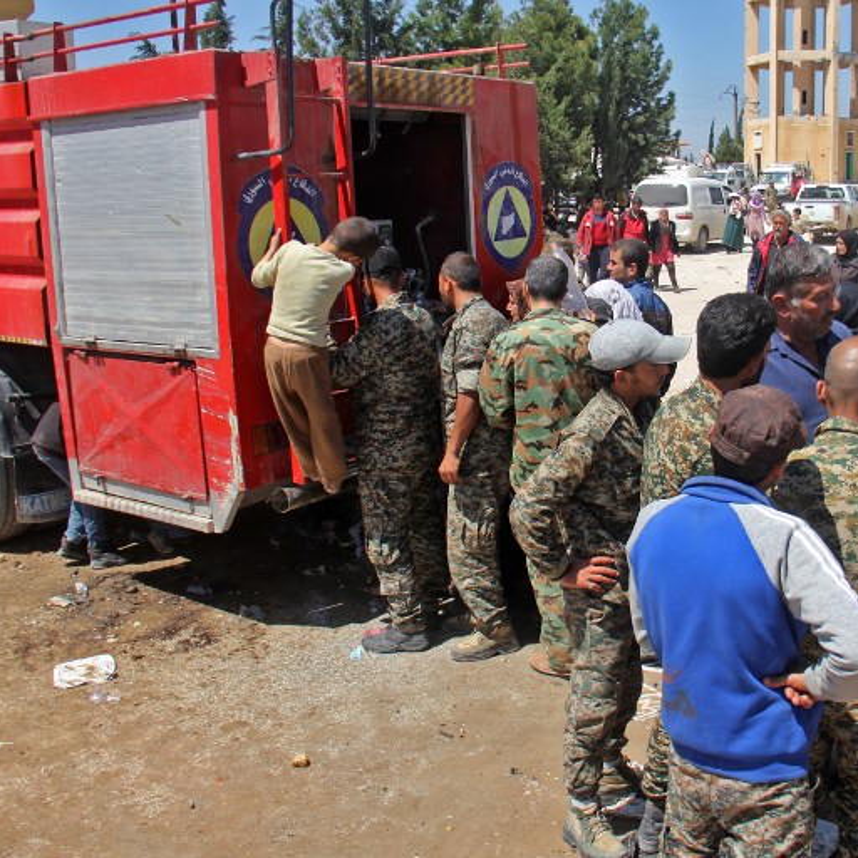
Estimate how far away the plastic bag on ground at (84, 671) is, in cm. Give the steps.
Edge pixels: (51, 677), (117, 667)
Physical size ≈ 30.4 cm
Apparent size = √((117 − 51)² + (677 − 667)²) = 67 px
Focal length ≈ 1080 px
Distance from the camera = focal length × physical size / apparent size = 1080 × 30.4 / 67 = 490.0 cm
